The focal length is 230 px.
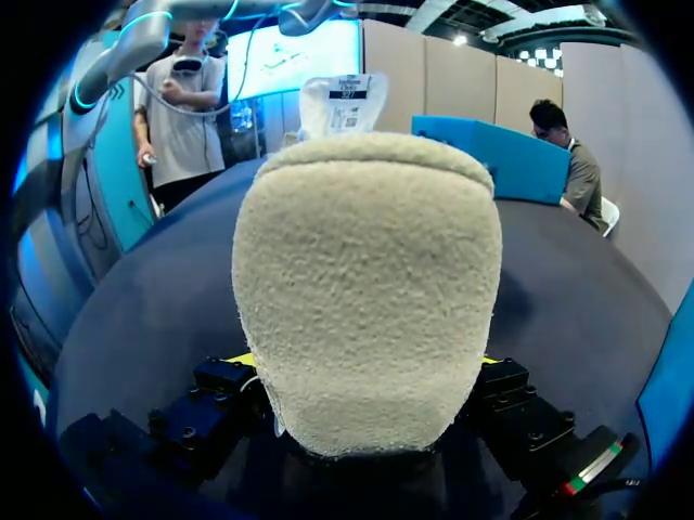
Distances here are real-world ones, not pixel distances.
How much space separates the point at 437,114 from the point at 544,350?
2219mm

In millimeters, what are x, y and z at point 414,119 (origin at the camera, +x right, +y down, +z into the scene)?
(151, -426, 552)

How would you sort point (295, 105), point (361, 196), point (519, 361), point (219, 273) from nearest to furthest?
point (361, 196)
point (519, 361)
point (219, 273)
point (295, 105)

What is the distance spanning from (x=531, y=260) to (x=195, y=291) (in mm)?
359

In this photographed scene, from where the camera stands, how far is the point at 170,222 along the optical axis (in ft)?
1.078

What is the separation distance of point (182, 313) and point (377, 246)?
20.1 cm

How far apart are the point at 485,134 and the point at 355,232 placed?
39.4 centimetres

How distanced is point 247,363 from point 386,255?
0.071m

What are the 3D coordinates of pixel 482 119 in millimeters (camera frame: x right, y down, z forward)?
(1209, -1490, 1729)

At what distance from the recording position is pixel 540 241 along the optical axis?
0.249m

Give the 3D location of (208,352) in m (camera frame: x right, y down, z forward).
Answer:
(-0.110, 0.061, 0.128)

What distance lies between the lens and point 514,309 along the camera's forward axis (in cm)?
15.8

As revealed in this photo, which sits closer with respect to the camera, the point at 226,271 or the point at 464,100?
the point at 226,271

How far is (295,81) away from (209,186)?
1.406 m

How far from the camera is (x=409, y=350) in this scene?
0.174 ft

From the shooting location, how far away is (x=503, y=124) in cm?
171.2

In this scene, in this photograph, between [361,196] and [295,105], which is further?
[295,105]

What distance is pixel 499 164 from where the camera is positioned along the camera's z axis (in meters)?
0.333

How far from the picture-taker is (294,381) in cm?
5.6

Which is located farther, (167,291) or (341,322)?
(167,291)

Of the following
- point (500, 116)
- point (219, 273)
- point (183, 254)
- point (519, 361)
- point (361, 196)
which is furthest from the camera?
point (500, 116)

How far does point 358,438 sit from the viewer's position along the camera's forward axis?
2.28 inches

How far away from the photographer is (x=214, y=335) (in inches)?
5.54
